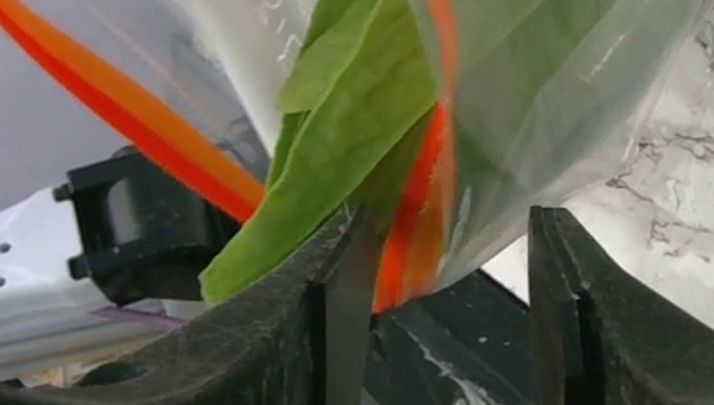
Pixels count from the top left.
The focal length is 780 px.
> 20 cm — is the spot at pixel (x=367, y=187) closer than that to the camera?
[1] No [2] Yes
2
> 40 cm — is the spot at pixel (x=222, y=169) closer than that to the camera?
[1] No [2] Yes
2
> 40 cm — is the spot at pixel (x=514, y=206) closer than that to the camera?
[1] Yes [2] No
1
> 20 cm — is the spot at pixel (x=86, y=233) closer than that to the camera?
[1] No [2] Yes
1
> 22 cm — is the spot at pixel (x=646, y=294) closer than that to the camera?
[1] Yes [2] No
1
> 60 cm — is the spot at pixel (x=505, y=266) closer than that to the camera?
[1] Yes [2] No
1
